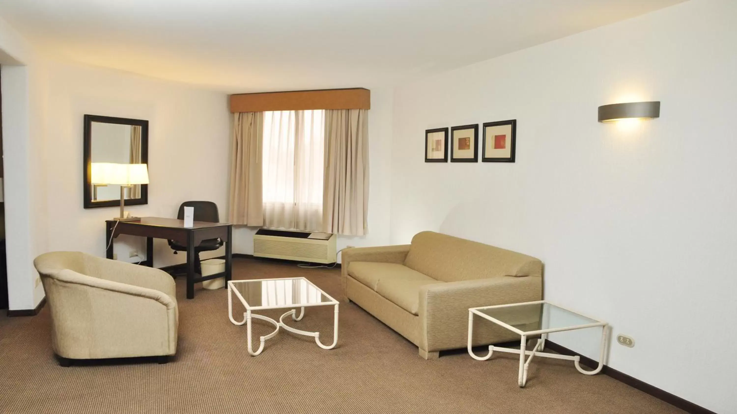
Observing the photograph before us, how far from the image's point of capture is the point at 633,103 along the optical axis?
9.59ft

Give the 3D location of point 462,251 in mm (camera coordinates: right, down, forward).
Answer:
(783, 373, 4266)

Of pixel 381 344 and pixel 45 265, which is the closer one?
pixel 45 265

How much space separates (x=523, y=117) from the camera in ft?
13.0

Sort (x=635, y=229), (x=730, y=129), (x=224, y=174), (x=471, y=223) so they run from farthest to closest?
(x=224, y=174), (x=471, y=223), (x=635, y=229), (x=730, y=129)

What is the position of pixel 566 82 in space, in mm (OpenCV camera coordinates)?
(1368, -858, 3539)

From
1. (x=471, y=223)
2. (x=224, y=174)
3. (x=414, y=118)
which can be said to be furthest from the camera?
(x=224, y=174)

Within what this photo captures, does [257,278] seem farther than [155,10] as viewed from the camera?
Yes

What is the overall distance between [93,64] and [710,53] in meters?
4.97

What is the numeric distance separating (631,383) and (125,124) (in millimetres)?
5120

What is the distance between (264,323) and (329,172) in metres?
2.45

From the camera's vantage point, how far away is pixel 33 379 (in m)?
2.97

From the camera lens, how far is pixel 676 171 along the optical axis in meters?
2.80

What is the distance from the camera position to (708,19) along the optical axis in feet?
8.70

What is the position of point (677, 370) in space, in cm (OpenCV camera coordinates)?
(169, 90, 281)

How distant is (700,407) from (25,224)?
4739 millimetres

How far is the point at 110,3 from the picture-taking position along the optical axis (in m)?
2.97

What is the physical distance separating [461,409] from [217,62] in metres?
3.55

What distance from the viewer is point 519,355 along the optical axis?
11.1ft

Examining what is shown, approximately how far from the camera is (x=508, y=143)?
407cm

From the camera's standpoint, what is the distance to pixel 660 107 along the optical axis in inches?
114

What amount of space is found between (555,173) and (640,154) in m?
0.69

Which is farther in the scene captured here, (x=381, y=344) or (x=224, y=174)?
(x=224, y=174)
